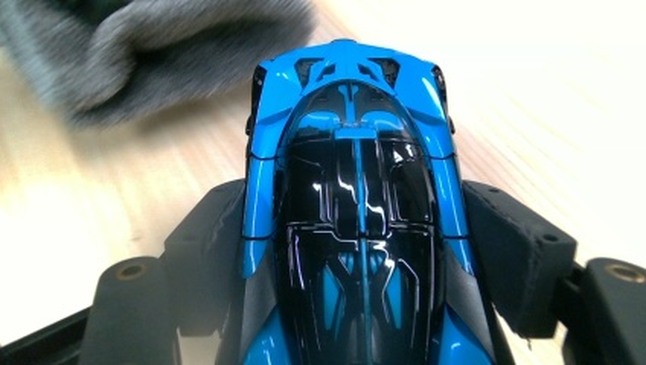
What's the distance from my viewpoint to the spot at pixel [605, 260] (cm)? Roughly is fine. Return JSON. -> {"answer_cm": 6}
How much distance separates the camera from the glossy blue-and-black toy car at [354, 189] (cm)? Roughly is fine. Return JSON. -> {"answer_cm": 7}
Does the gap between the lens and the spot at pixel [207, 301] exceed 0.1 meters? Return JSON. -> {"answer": false}
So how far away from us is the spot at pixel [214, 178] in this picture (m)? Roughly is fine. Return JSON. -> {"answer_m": 0.18}
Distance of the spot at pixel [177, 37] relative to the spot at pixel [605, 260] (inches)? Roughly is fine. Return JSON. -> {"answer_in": 7}
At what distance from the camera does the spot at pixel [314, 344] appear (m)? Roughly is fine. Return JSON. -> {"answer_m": 0.07}
